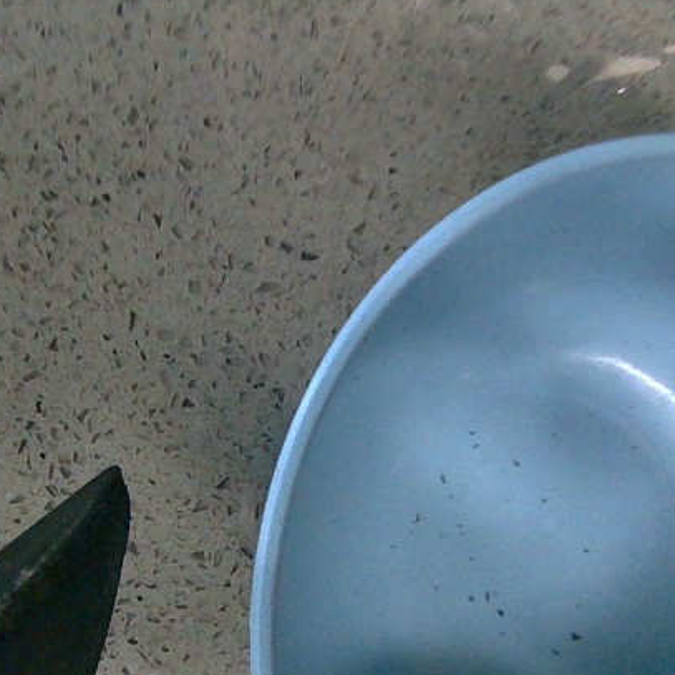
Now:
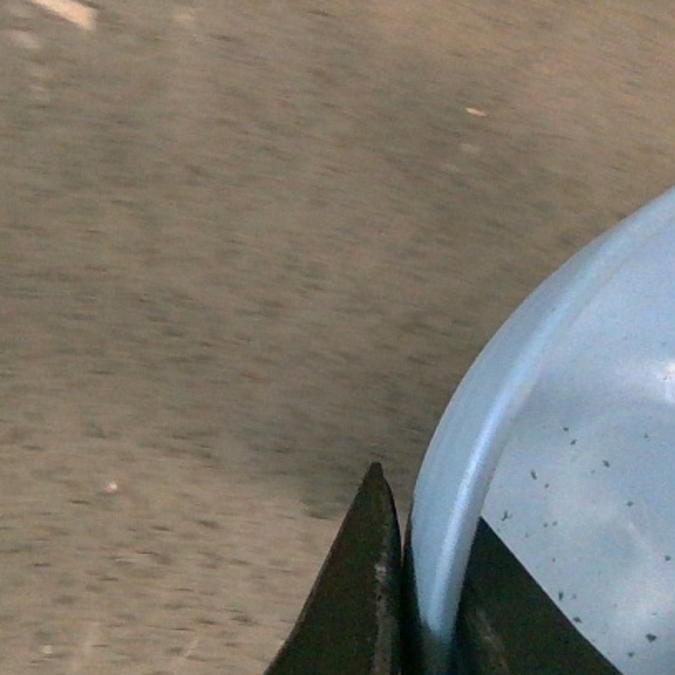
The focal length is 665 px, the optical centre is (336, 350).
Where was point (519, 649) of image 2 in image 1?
on the gripper
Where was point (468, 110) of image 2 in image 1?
out of view
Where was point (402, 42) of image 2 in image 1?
out of view
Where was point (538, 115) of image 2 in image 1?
out of view
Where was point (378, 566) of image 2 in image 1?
on the gripper
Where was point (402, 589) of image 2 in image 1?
on the gripper
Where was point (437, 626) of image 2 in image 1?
on the gripper
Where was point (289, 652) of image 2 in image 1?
on the gripper
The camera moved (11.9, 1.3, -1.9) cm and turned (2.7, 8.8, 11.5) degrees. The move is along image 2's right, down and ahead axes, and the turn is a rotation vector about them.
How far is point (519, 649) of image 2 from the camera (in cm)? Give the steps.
In image 1: it moves with the camera, so can't triangulate
Estimated depth ≈ 6.5 cm
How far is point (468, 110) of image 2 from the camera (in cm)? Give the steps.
In image 1: out of view, so can't triangulate
Estimated depth ≈ 23.2 cm
